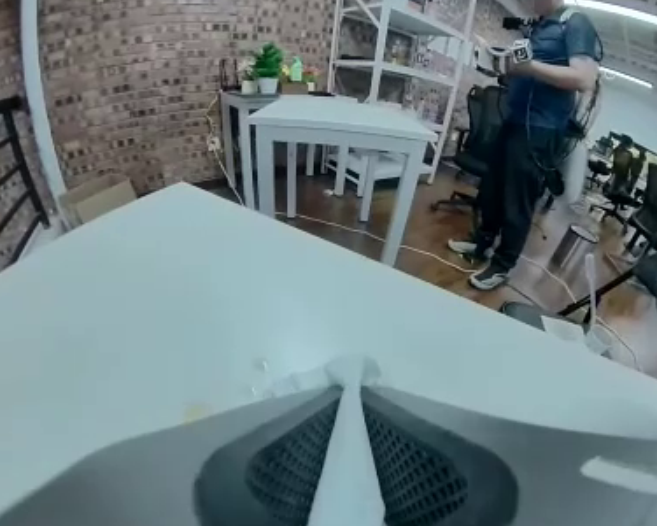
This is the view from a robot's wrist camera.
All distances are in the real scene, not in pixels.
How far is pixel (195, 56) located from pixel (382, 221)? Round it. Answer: 69 in
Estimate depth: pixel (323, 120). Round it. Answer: 29 in
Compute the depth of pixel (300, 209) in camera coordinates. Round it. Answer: 74 in
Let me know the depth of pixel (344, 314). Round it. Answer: 6 in
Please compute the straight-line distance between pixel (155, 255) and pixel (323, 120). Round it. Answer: 27 in
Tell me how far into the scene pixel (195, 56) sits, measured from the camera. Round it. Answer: 57 in
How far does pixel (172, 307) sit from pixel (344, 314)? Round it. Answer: 4 in
